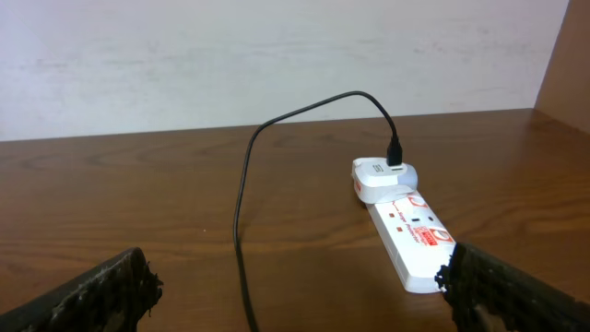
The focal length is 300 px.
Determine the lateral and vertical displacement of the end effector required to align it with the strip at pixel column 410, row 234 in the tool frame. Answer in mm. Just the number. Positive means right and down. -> (119, 118)
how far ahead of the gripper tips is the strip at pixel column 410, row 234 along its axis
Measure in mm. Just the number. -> 173
